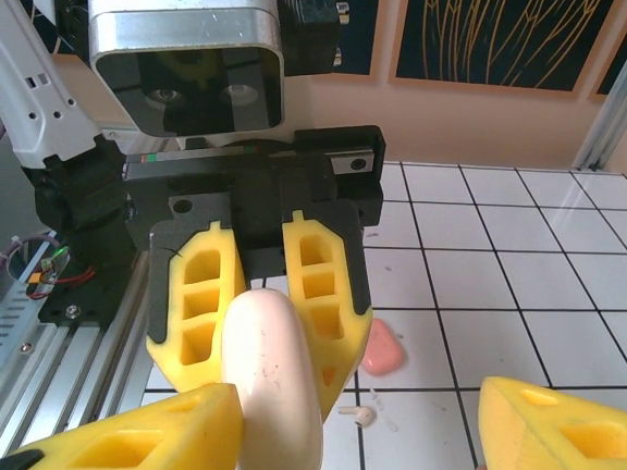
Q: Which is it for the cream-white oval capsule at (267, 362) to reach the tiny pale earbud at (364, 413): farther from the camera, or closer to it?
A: farther
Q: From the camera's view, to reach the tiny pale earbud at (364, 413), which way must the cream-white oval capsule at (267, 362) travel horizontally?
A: right
